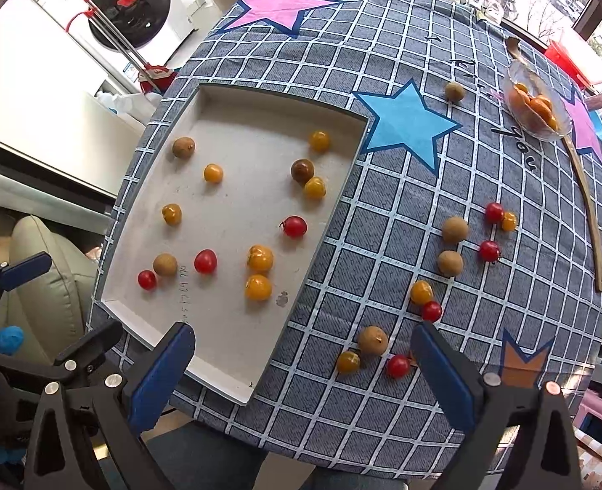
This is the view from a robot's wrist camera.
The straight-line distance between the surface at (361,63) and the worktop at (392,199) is 18.8 cm.
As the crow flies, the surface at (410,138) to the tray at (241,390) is 30.7 cm.
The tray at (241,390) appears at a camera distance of 21.3 cm.
